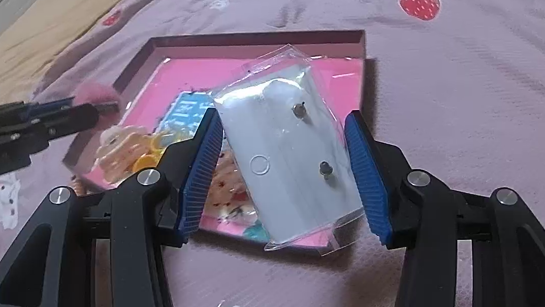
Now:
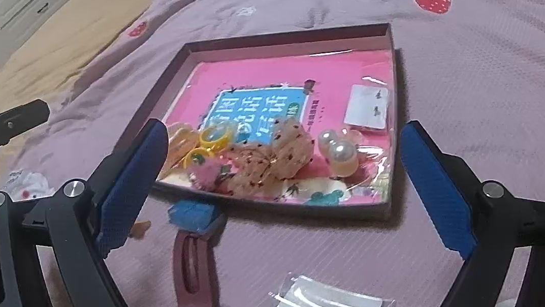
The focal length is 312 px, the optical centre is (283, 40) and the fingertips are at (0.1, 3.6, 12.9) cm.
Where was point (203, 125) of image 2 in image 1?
[158, 129]
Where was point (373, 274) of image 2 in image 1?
out of view
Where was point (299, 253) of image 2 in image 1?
[238, 283]
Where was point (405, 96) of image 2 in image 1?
[373, 114]
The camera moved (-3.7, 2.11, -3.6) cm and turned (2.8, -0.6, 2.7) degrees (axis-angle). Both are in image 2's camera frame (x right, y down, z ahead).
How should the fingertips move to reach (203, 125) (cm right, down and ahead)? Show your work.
In image 1: (158, 129)
Lens distortion: too large to triangulate
Depth ≈ 36.3 cm
Right of the camera ≈ -9.8 cm
Down from the camera ≈ 10.4 cm
From the fingertips = (right, down, depth) - fingertips = (-9.8, 10.4, 36.3) - (0.1, 3.6, 12.9) = (-9.9, 6.8, 23.4) cm
Would closing now pinch that exact spot? no
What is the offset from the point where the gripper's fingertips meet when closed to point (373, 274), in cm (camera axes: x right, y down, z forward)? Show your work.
In image 1: out of view, so can't triangulate
Depth ≈ 17.9 cm
Right of the camera ≈ 6.8 cm
Down from the camera ≈ 17.6 cm
From the fingertips = (right, down, depth) - fingertips = (6.8, 17.6, 17.9) - (0.1, 3.6, 12.9) = (6.7, 14.0, 5.0) cm
Would closing now pinch that exact spot? no
